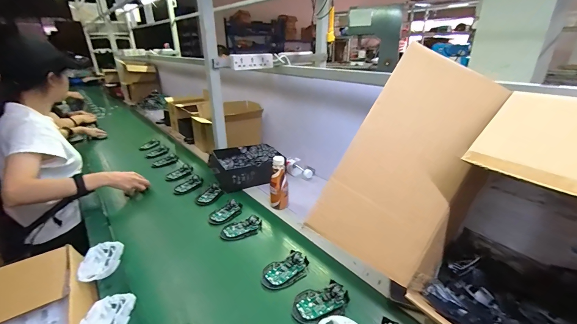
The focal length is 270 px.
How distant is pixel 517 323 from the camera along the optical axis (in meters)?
0.380

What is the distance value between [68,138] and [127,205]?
2.628 feet

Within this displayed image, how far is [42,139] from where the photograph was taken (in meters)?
0.826

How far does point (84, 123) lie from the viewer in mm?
1692

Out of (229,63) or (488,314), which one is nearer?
(488,314)

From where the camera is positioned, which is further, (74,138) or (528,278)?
(74,138)

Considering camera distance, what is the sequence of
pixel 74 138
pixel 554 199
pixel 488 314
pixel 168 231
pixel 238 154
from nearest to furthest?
pixel 488 314, pixel 554 199, pixel 168 231, pixel 238 154, pixel 74 138

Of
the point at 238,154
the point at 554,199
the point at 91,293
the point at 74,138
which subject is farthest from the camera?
the point at 74,138

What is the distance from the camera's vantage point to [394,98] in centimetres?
42.4

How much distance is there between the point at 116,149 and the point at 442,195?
170.3cm

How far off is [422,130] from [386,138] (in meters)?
0.057

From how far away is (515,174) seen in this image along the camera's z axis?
32.3cm

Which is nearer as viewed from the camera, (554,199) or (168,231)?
(554,199)

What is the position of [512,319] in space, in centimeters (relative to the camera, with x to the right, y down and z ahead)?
(31.8, 22.4, 38.6)

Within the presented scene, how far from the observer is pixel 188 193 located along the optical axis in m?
0.942

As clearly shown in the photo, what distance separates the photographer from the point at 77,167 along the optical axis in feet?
3.217

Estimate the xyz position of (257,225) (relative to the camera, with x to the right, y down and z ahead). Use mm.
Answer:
(-85, 177, 758)

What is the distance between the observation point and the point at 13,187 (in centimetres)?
74.0

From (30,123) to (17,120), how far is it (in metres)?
0.043

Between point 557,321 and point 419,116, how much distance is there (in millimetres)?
330

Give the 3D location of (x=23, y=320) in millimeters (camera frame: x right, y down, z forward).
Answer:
(-472, 284, 485)

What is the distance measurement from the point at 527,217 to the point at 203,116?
3.654 ft

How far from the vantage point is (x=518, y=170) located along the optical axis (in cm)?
32.3
